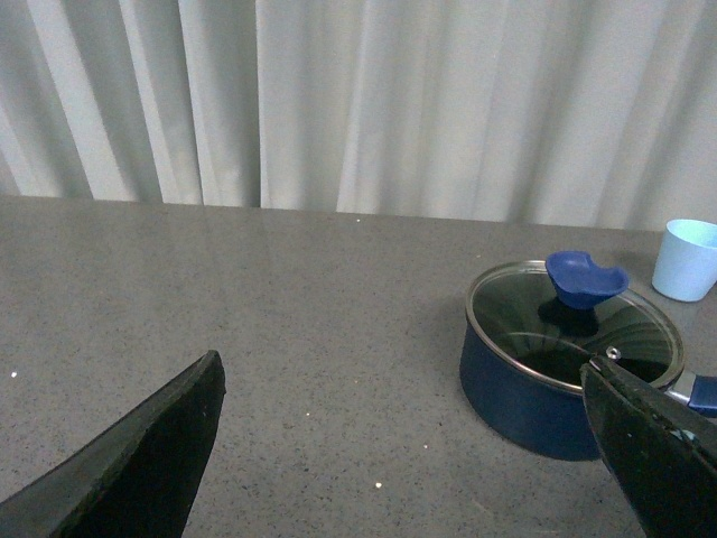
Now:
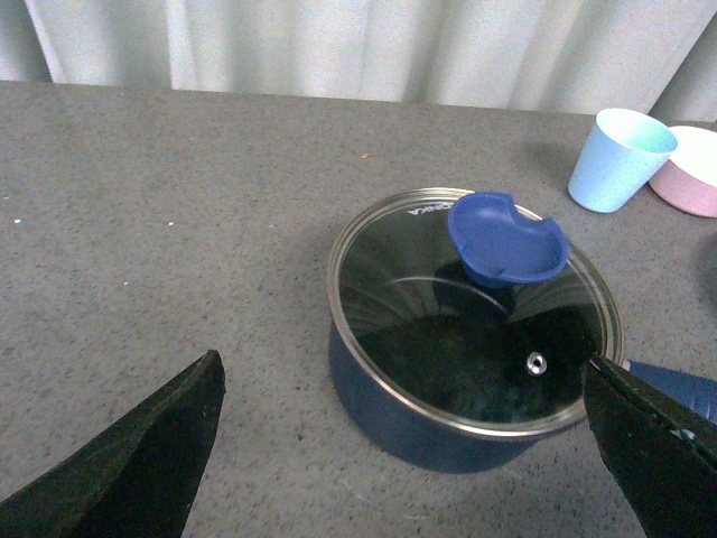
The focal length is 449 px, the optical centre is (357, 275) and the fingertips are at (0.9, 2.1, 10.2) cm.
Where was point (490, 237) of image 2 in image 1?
[573, 274]
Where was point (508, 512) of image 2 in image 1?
[607, 494]
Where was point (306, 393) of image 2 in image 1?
[443, 398]
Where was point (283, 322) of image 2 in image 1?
[424, 354]
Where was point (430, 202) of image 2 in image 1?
[533, 268]
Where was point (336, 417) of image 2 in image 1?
[466, 415]
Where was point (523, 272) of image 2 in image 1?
[596, 291]
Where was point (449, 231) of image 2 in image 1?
[546, 278]
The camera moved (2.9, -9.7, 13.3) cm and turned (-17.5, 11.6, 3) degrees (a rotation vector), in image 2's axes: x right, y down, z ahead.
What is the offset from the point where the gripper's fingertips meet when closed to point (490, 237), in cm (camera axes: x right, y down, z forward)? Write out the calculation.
Same point in image 1: (573, 274)
Lens distortion: small
With the camera's turn undone = (573, 274) rotated by (17.5, -11.6, -3) degrees = (473, 128)
Disparity in y = 128 − 237 = -109 px
Pixels from centre = 128 − 275 = -147 px
Depth = (focal length × move down − pixels from centre × move ahead) ÷ disparity = (449 × (-9.7) − (-147) × 13.3) ÷ (-109) = (-4355.3 − (-1955.1)) ÷ (-109) = -2400.2 ÷ (-109) = 22.0 cm
Right of the camera = (x − centre x) × depth ÷ focal length = (490 − 357) × 22.0 ÷ 449 = 6.5 cm
Down from the camera = (y − centre y) × depth ÷ focal length = (237 − 275) × 22.0 ÷ 449 = -1.9 cm
From the fingertips = (right, down, depth) − fingertips = (6.5, -1.9, 22.0) − (0.9, 2.1, 10.2) = (5.6, -4.0, 11.8) cm
Between the fingers? no
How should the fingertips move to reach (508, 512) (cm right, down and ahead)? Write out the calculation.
Same point in image 1: (607, 494)
Lens distortion: small
With the camera's turn undone = (607, 494) rotated by (17.5, -11.6, -3) degrees = (489, 323)
Disparity in y = 323 − 512 = -189 px
Pixels from centre = 323 − 275 = 48 px
Depth = (focal length × move down − pixels from centre × move ahead) ÷ disparity = (449 × (-9.7) − 48 × 13.3) ÷ (-189) = (-4355.3 − 638.4) ÷ (-189) = -4993.7 ÷ (-189) = 26.4 cm
Right of the camera ≈ 9.0 cm
Down from the camera ≈ 14.1 cm
From the fingertips = (right, down, depth) − fingertips = (9.0, 14.1, 26.4) − (0.9, 2.1, 10.2) = (8.1, 12.0, 16.2) cm
Between the fingers? no
